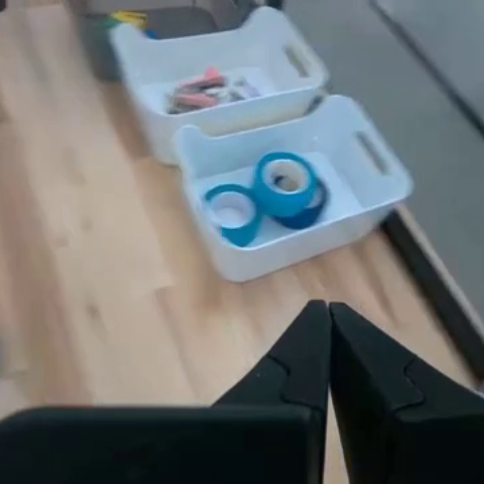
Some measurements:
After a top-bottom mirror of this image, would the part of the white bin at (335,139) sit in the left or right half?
Right
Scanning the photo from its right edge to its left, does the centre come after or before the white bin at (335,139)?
After
